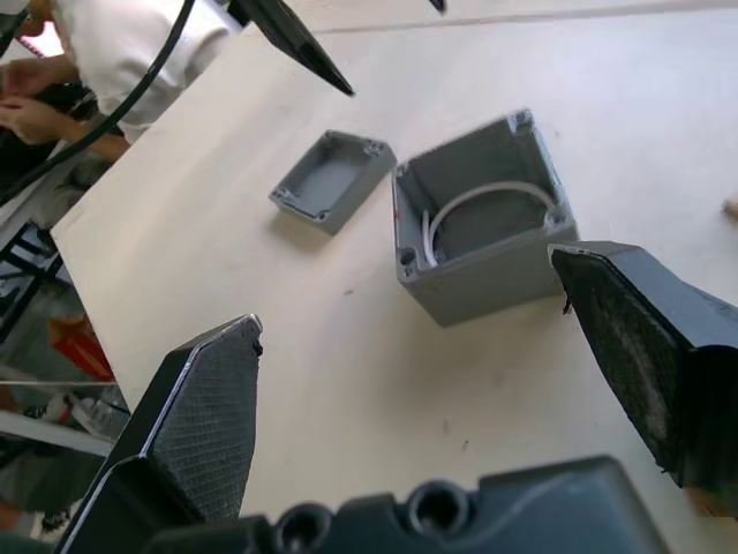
From the spot at pixel (212, 342), how far is the spot at pixel (129, 441) (inches)?
1.0

From the spot at pixel (213, 455), how far is the spot at pixel (351, 132) (inches)?
12.2

From the spot at pixel (164, 434), how far is the spot at pixel (286, 25) (inches)?
8.1

Depth estimate for the spot at pixel (286, 25), please. Give it in inches.
8.5

Looking at this photo, what's the depth of the spot at pixel (164, 434) (inches)?
2.6

What's the depth to the spot at pixel (212, 342) (inches)?
3.4

Tell me the distance from the viewpoint to the spot at pixel (185, 441). Give it in inches.
2.8

Of the two, the spot at pixel (129, 441) and the spot at pixel (351, 132), which is closest to the camera?
spot at pixel (129, 441)

